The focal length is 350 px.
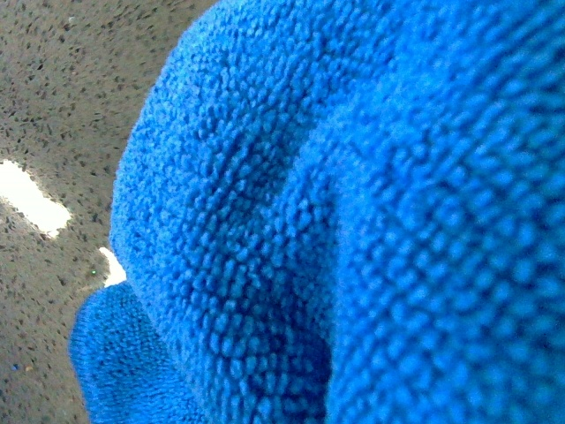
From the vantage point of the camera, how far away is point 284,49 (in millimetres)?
65

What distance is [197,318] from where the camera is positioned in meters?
0.060

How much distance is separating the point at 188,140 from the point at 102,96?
0.108 m

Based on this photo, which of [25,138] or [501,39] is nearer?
[501,39]

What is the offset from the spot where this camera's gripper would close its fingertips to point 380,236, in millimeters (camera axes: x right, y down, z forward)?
(7, -20, -49)

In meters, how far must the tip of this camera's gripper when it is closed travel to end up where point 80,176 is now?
0.113

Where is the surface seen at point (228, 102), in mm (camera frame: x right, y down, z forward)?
(-10, -21, 65)

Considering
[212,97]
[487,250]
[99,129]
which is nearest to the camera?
[487,250]

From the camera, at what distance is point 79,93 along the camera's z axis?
150mm

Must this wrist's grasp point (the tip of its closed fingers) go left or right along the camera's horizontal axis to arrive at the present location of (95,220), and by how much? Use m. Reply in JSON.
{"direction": "left", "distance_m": 0.087}

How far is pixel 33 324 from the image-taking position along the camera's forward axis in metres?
0.150

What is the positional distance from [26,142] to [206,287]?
0.142 m

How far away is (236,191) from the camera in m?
0.063

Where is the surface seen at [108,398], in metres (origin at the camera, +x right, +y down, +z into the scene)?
(-0.050, 0.052, 0.100)

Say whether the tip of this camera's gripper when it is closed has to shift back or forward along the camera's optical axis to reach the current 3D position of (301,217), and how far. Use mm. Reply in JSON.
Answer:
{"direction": "back", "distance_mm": 41}

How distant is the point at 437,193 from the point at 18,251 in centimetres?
17.2

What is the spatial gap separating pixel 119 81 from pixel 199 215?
4.60 inches

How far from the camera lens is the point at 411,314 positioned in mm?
47

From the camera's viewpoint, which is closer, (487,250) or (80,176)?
(487,250)

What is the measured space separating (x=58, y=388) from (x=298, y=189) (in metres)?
0.151

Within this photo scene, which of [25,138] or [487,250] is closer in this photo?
[487,250]

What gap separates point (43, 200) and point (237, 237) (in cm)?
13.1

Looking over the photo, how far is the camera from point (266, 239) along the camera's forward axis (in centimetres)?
6.1

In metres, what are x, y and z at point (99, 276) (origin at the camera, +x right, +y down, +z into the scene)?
(-0.077, 0.025, 0.147)

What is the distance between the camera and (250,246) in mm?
61

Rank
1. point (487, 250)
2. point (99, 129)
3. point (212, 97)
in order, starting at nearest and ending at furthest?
point (487, 250) → point (212, 97) → point (99, 129)

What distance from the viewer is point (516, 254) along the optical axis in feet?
0.146
